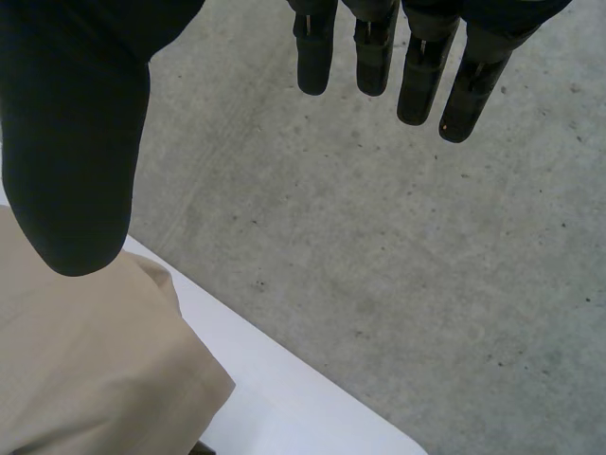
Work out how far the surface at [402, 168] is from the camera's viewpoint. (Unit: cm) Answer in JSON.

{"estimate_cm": 65.4}

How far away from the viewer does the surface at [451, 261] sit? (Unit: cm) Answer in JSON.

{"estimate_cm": 65.4}

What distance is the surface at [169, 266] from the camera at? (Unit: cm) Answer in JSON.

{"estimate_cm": 73.6}

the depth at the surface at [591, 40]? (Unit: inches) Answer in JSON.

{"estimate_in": 23.1}

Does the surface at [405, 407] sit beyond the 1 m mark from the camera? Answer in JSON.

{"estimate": false}

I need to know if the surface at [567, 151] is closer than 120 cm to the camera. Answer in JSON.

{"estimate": true}

